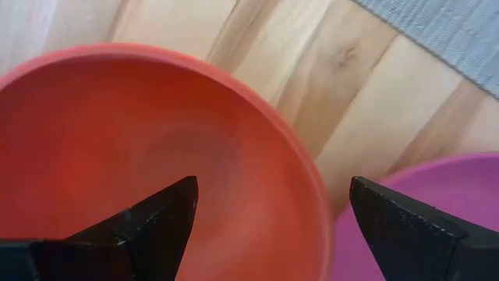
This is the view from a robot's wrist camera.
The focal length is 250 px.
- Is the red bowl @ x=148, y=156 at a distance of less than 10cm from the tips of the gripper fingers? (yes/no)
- yes
